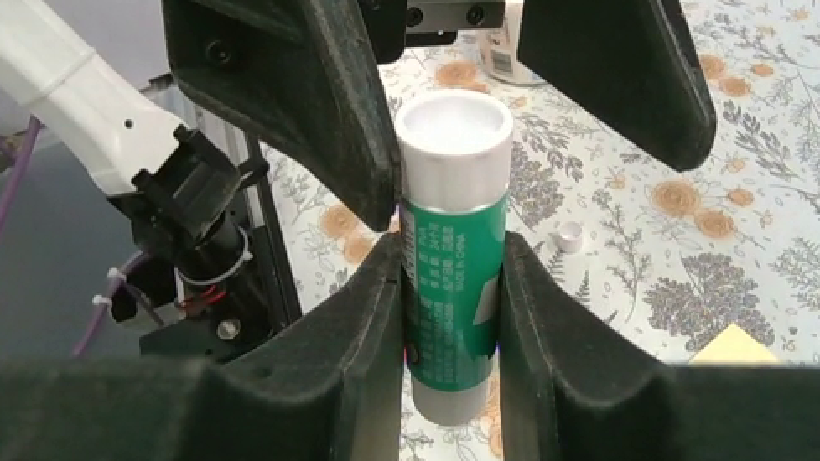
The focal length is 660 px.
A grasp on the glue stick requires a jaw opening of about 1.8 centimetres.
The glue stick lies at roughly 10.6 centimetres from the camera.
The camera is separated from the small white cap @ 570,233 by 56.0 centimetres.
